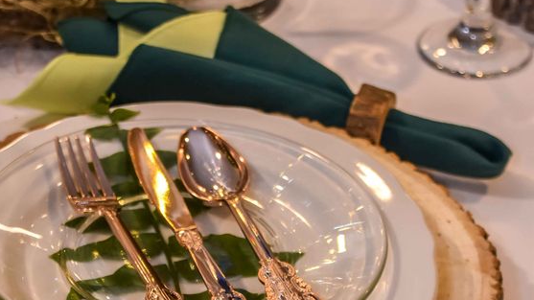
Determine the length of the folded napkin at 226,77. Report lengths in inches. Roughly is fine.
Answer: ~12 inches
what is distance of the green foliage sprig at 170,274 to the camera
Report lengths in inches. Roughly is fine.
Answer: ~34 inches
